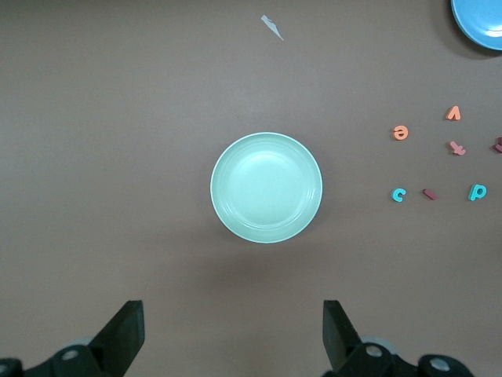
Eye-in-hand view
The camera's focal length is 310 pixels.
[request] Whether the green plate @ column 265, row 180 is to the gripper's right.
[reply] yes
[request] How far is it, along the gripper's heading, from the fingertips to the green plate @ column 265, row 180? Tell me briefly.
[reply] Roughly 0.40 metres.
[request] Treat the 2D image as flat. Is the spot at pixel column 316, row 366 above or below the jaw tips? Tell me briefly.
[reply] In the 2D image, the spot at pixel column 316, row 366 is below the jaw tips.
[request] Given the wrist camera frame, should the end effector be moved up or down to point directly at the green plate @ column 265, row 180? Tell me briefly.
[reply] Camera frame says up.
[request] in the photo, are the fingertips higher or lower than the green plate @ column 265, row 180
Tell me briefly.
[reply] The fingertips are lower in the photo.
